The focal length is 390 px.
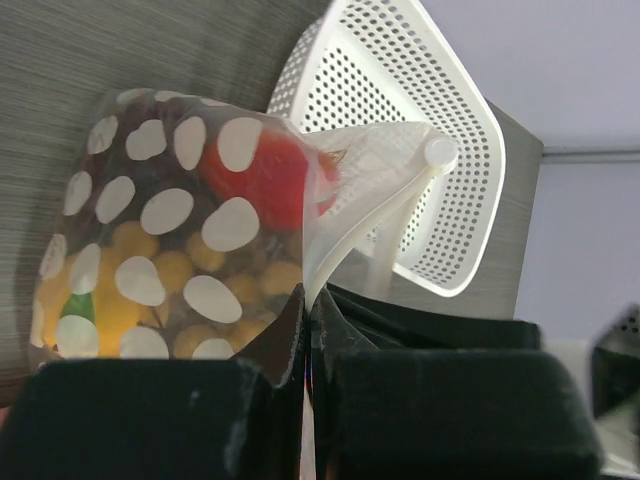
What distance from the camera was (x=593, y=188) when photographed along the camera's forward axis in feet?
2.65

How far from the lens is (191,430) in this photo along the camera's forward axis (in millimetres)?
30

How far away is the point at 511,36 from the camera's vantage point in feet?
1.50

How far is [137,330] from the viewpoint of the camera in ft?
0.61

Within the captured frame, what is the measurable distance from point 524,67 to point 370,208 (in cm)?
50.1

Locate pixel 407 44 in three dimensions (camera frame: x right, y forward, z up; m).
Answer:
(0.092, 0.414, 0.210)

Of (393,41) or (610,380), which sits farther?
(393,41)

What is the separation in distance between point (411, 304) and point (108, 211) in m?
0.45

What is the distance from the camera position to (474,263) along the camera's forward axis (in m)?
0.52

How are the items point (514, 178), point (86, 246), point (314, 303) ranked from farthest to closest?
point (514, 178), point (86, 246), point (314, 303)

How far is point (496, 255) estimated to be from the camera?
2.483 ft

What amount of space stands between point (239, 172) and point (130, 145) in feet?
0.28

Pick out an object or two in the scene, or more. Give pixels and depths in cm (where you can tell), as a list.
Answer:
- white mesh basket [408, 84]
- zip-top bag [149, 220]: 20.1 cm
- dark grey wood-grain table [120, 40]: 28.5 cm

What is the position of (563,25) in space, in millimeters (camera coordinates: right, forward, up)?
(263, 422, 235)

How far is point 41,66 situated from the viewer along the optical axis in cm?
25.7

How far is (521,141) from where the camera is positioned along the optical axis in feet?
2.50

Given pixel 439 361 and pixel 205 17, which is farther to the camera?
pixel 205 17

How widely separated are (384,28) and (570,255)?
26.55 inches
